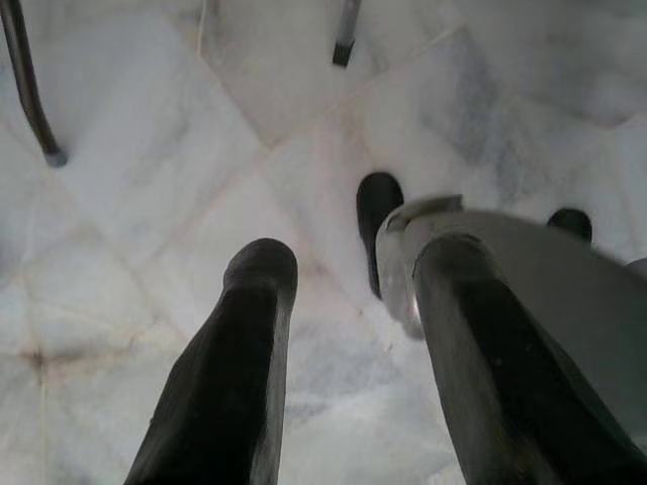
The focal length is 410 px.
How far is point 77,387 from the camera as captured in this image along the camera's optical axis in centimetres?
63.4

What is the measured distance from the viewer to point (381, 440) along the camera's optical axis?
0.63m

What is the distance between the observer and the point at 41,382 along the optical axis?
63.4 cm

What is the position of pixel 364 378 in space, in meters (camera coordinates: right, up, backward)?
(0.058, -0.202, -0.620)

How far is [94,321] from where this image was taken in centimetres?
61.8

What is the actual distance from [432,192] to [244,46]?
33.1cm

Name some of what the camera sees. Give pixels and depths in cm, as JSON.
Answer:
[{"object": "marble floor", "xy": [153, 153], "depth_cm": 57.9}]

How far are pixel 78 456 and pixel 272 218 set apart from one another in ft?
1.65

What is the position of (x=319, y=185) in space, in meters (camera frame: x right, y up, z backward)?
(-0.009, 0.086, -0.581)

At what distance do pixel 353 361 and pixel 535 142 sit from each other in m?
0.41

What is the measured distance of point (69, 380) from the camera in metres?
0.63

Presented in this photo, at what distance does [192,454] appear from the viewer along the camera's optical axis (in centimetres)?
7.6

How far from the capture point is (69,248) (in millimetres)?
603

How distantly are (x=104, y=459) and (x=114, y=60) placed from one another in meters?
0.61

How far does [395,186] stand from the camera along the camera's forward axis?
1.889ft
